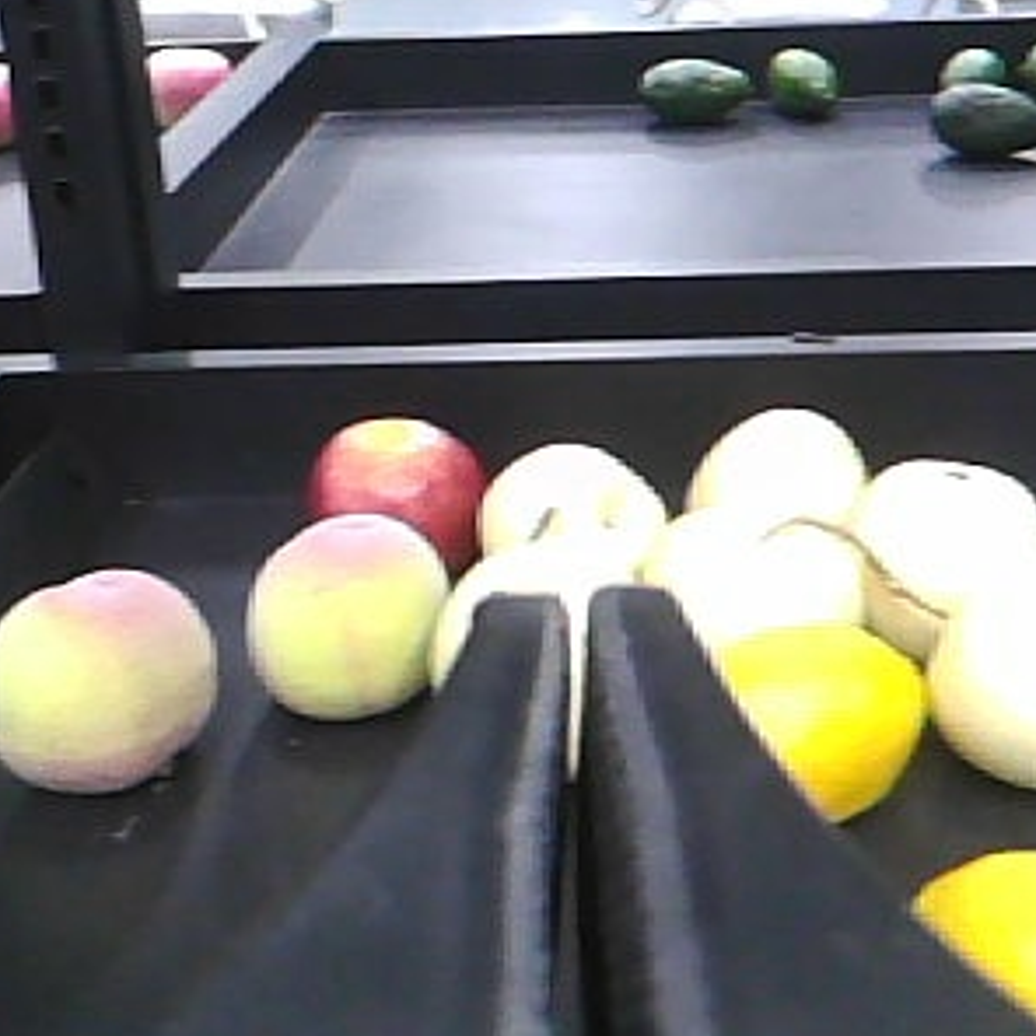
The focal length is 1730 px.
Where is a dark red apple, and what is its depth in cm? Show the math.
Position in the image: (386, 463)
Endpoints: (322, 450), (475, 509)
Apparent span = sqrt((475 - 322)^2 + (509 - 450)^2) = 164 px
Actual span: about 7.0 cm
Depth = focal length * actual span / apparent span = 1730 * 7.0 / 164 = 73.8 cm
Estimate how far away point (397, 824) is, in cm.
8.5
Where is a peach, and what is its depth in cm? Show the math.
Position in the image: (99, 670)
Endpoints: (96, 572), (96, 792)
Apparent span = 792 - 572 = 220 px
Actual span: about 7.6 cm
Depth = focal length * actual span / apparent span = 1730 * 7.6 / 220 = 59.8 cm
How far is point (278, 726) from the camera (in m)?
0.656
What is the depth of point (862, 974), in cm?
7.3
